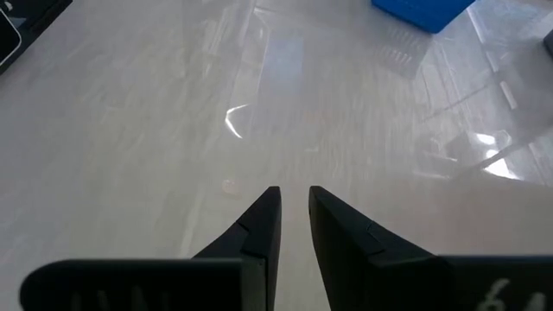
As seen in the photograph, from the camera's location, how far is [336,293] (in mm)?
80

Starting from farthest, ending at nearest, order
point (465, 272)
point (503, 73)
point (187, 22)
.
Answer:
point (503, 73) > point (187, 22) > point (465, 272)

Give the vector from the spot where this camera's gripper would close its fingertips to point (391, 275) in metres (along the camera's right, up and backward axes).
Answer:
(0.011, -0.004, 0.057)

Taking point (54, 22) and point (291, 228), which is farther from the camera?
point (54, 22)

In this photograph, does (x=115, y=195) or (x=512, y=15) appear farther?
(x=512, y=15)

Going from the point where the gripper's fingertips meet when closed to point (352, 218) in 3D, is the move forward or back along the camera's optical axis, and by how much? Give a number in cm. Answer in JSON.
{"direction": "back", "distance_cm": 3.0}

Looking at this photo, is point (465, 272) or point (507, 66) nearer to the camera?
point (465, 272)

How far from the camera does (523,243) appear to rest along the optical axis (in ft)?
0.701

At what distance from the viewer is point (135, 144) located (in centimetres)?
19.2

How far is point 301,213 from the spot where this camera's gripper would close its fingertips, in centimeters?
8.4

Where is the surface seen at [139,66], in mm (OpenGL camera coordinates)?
(-112, 73, -229)

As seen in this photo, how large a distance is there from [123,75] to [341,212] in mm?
213

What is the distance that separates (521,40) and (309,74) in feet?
1.136

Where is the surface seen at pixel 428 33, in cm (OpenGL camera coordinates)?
(19.0, 15.3, -34.8)

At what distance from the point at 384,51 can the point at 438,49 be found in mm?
80

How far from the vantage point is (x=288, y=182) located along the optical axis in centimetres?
20.0

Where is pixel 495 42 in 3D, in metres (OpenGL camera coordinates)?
(0.292, 0.150, -0.370)

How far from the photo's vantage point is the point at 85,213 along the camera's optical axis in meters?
0.163

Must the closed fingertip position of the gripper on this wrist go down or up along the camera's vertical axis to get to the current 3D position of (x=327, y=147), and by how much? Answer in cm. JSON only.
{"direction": "up", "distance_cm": 2.5}

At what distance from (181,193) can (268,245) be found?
5.18 inches

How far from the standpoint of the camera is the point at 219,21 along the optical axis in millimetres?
280

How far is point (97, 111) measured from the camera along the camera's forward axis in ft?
0.654

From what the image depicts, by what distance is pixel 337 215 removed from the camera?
81mm

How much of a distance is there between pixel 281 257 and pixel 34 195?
0.150 metres

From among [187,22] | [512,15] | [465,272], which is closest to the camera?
[465,272]

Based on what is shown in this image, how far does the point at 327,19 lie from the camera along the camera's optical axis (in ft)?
1.047

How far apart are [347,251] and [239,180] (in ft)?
0.426
